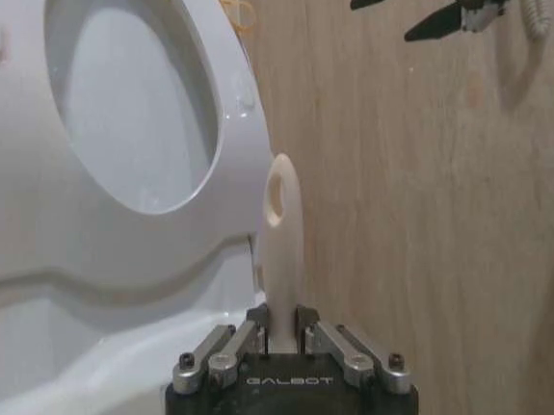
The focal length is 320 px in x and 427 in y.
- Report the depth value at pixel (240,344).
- 13.9 centimetres
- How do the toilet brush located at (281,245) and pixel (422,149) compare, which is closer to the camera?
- the toilet brush located at (281,245)
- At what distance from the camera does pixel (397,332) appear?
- 69.1 centimetres
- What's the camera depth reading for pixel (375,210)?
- 72.5 centimetres
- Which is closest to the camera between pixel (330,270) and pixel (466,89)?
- pixel (466,89)
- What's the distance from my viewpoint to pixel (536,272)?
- 52.1 centimetres
